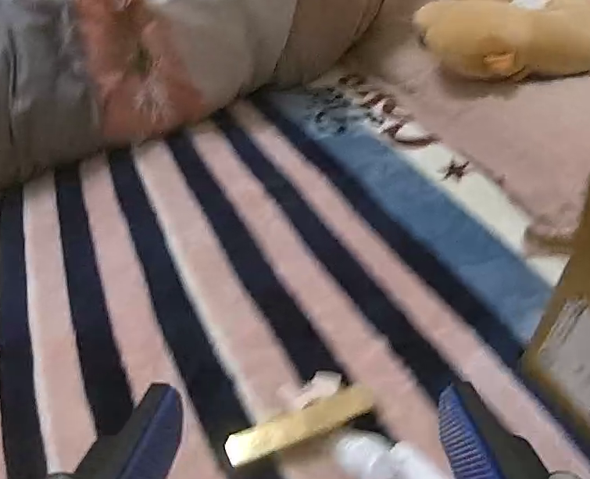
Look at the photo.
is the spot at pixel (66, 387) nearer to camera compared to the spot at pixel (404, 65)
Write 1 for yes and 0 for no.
1

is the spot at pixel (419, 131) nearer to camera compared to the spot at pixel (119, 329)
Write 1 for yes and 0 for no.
0

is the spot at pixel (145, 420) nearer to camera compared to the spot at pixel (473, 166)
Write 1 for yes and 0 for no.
1

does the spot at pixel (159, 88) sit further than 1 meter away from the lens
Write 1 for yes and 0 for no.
0

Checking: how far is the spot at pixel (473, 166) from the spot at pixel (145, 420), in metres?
0.471 meters or so.

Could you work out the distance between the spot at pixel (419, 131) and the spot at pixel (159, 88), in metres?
About 0.310 meters.

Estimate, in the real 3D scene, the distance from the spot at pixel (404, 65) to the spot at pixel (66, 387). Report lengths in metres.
Around 0.557 meters, point to point.

